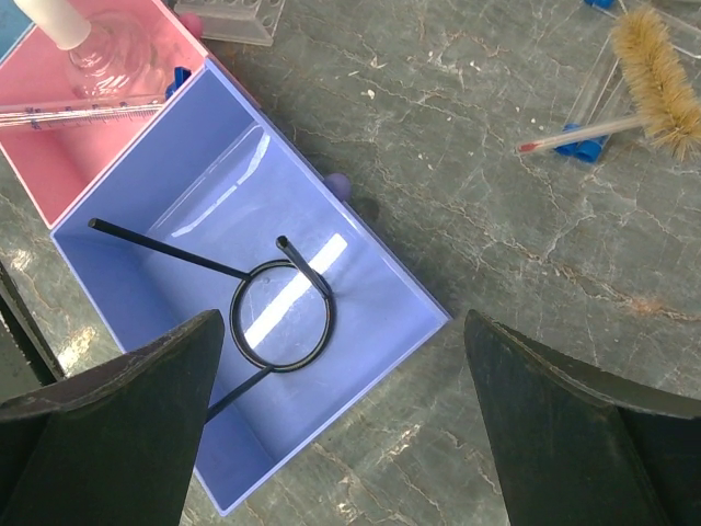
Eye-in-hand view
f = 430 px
Is the blue bin near (210, 183) leftward or rightward of the gripper?
=> left
